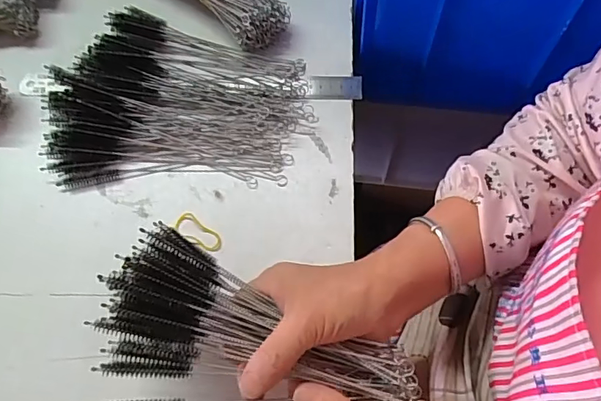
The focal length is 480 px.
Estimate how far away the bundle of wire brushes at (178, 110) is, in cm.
45.2
